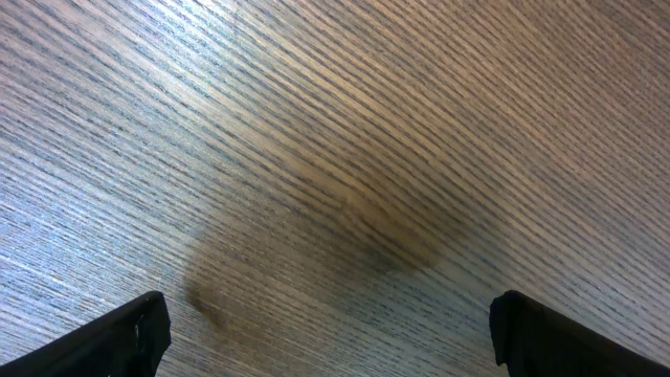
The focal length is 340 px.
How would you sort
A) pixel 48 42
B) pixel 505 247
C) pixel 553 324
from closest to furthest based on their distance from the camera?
pixel 553 324, pixel 48 42, pixel 505 247

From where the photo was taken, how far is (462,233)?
0.116 meters

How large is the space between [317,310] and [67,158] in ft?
0.295

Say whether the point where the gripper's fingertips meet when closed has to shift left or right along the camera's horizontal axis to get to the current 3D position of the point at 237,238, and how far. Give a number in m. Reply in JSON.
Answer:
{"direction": "left", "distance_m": 0.031}

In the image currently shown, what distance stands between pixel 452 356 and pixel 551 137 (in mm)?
84

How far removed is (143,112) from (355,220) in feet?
0.236

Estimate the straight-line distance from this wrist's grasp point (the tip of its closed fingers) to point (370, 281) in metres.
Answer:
0.023

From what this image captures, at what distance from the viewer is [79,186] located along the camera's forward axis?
101 millimetres

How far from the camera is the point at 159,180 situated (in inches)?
4.06

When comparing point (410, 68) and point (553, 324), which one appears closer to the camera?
point (553, 324)

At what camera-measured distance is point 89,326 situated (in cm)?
7.1

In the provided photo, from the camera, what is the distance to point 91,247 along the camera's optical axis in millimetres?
104

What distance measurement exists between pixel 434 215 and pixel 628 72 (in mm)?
82

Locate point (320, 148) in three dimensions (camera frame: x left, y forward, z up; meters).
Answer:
(0.005, 0.107, 0.013)

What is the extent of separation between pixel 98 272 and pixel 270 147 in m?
0.066

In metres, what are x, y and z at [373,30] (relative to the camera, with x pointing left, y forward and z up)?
(-0.011, 0.103, 0.048)

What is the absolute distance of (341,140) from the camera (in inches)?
4.21

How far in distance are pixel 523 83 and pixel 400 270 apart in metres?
0.074

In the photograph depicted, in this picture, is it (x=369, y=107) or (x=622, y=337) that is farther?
(x=622, y=337)

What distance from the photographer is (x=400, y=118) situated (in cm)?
10.8

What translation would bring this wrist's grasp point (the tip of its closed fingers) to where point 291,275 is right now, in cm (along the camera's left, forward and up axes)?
(1.4, 1.6, 0.5)

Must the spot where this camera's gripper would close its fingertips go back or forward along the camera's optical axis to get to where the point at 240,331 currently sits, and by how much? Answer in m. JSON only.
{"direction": "forward", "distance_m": 0.017}

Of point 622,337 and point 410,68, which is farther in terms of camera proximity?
point 622,337

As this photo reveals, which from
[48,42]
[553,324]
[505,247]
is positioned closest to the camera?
[553,324]

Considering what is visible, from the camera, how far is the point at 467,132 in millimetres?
111

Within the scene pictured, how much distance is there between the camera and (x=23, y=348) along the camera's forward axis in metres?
0.106

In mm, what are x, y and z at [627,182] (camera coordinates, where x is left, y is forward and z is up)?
(-103, 120, 2)
